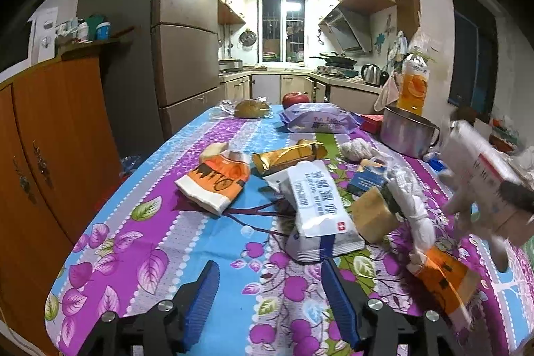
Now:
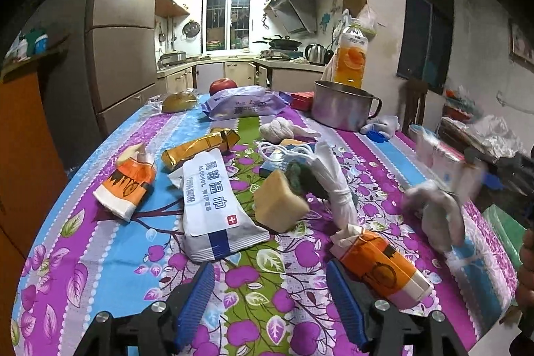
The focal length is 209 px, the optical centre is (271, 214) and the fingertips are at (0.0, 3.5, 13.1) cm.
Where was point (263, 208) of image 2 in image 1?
[362, 220]
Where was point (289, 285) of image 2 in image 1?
[380, 289]
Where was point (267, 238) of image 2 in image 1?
[362, 247]
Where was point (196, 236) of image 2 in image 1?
[309, 236]
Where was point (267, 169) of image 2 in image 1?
[355, 185]
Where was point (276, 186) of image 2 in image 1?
[375, 202]
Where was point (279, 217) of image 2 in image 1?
[374, 229]
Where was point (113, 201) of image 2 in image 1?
[203, 194]
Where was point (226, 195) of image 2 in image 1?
[336, 203]
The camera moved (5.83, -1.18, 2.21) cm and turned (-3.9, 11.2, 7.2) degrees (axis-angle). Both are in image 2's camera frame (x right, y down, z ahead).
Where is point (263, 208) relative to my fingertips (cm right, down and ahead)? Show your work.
Same point in image 1: (362, 220)
Lens distortion: too large to triangulate
Depth by eye ~ 18.5 cm
Right of the camera = (x - centre x) * depth / focal length = (263 - 271) * 18.5 / 209 = -0.7 cm
Down from the camera = (y - centre y) * depth / focal length = (208 - 214) * 18.5 / 209 = -0.5 cm
Offset = (right, down, depth) - fingertips = (-0.7, -0.5, 18.5) - (0.0, 3.5, 13.1) = (-0.7, -4.0, 5.4) cm
Between the fingers? no
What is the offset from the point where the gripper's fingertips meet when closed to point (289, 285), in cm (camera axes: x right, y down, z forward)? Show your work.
Same point in image 1: (380, 289)
Lens distortion: too large to triangulate
Depth by eye ~ 16.3 cm
Right of the camera ~ 1.5 cm
Down from the camera ~ 5.8 cm
Offset = (right, down, depth) - fingertips = (1.5, 5.8, 16.3) - (0.0, 3.5, 13.1) = (1.5, 2.3, 3.2) cm
Between the fingers? no
